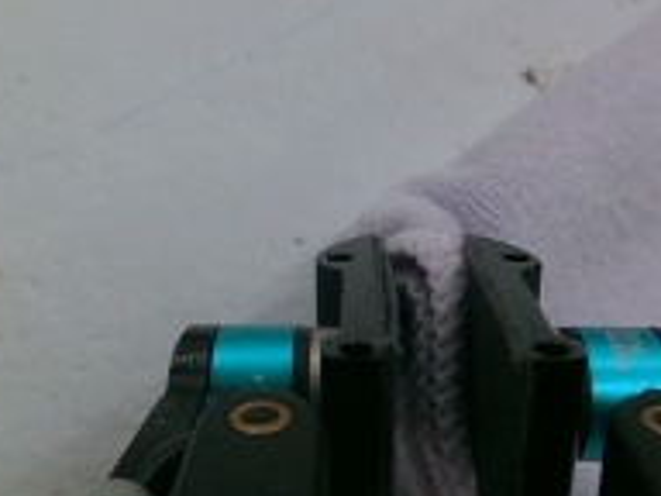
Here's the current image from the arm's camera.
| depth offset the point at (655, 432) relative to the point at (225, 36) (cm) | -8.8 |
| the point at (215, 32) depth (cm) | 15.6 |
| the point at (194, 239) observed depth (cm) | 13.0 |
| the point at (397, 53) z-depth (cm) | 15.9 |
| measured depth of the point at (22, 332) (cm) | 11.7 |
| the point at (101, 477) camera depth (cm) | 10.7 |
